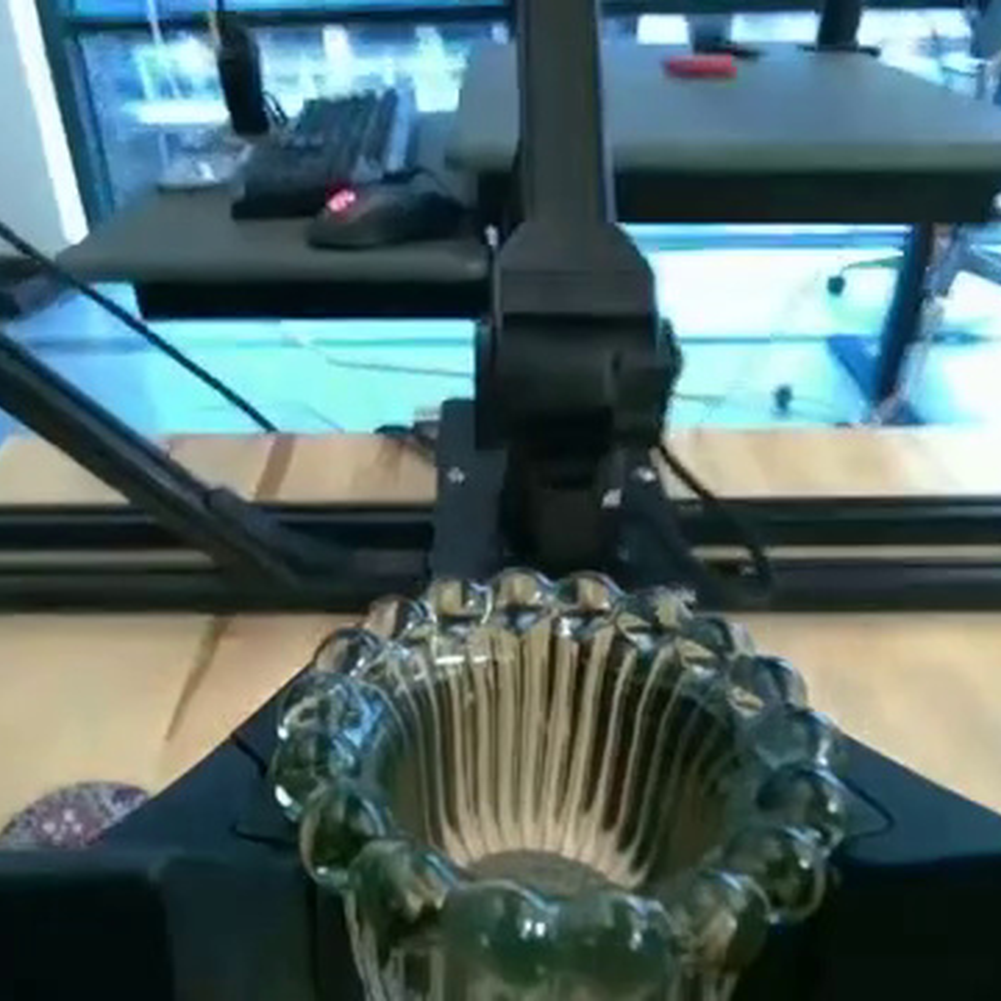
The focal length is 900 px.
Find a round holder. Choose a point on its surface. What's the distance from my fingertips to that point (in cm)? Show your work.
Where the fingertips would meet: at (518, 655), depth ≈ 10.9 cm
Round holder: at (560, 791), depth ≈ 9.0 cm
Ahead = object depth − fingertip depth = 9.0 − 10.9 = -1.9 cm
Right of the fingertips ≈ 0.2 cm
Down from the fingertips ≈ 1.0 cm
Total distance = √(ahead² + right² + down²) = √((-1.9)² + 0.2² + 1.0²) = 2.2 cm
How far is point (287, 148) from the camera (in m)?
0.879
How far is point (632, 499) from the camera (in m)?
0.458
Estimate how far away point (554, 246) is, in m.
0.366
